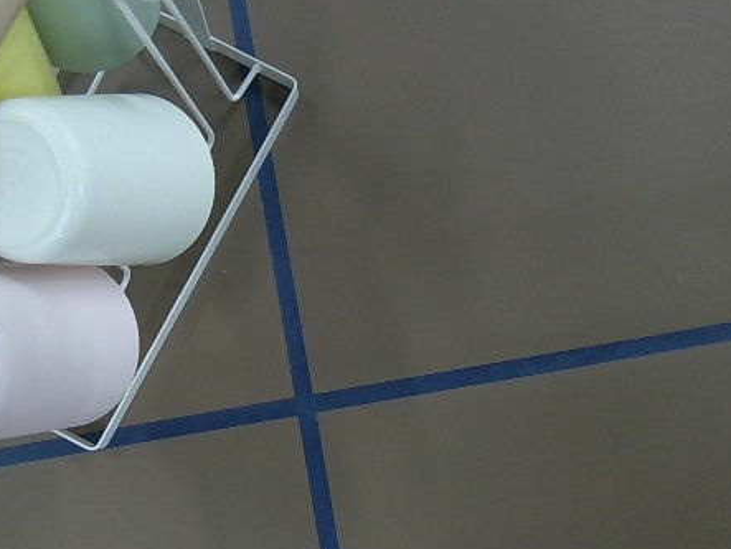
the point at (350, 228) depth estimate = 422 mm
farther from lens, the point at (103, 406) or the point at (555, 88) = the point at (555, 88)
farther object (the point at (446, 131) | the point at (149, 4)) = the point at (446, 131)
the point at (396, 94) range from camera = 436 mm
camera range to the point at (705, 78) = 442 mm
